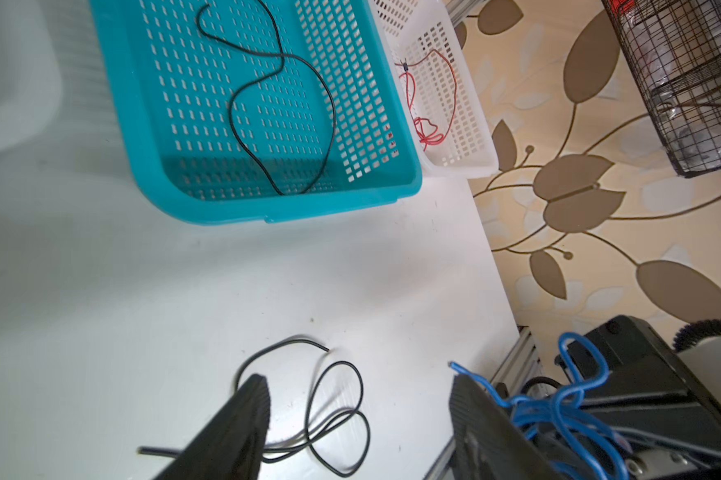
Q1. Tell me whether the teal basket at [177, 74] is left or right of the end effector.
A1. Left.

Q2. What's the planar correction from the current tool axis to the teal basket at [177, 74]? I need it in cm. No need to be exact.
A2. Go 18 cm to the left and 10 cm up.

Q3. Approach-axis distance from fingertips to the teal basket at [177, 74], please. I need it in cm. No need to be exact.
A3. The teal basket at [177, 74]: 24 cm.

